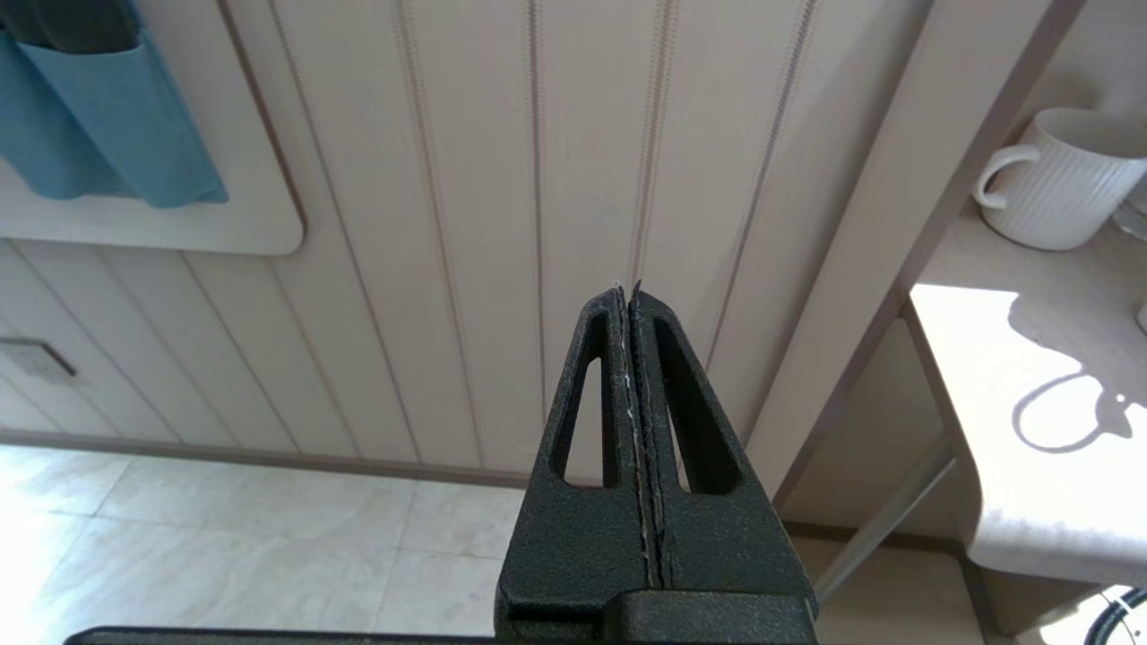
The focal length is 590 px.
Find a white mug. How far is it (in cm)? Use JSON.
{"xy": [1057, 174], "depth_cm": 46.6}
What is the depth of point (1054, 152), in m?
0.463
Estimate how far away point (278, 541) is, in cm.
100.6
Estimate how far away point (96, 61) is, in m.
0.513
